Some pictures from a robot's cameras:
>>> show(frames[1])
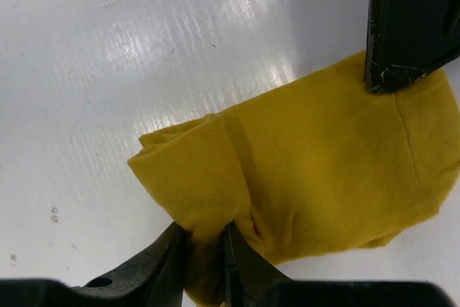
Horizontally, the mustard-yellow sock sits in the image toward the right.
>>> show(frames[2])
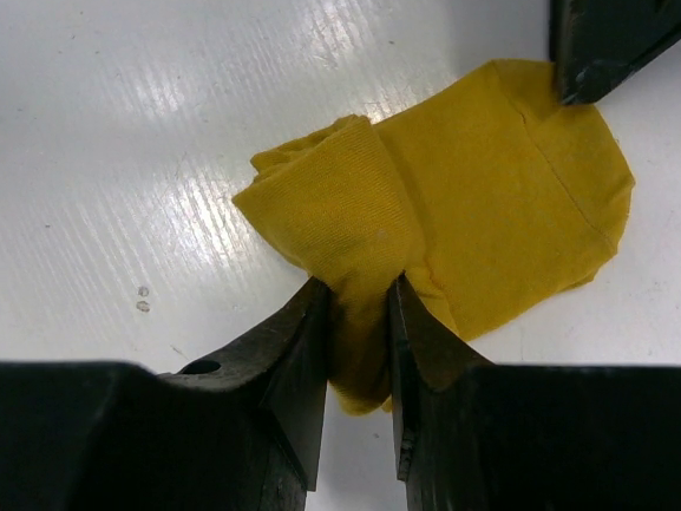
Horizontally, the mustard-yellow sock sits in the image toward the right.
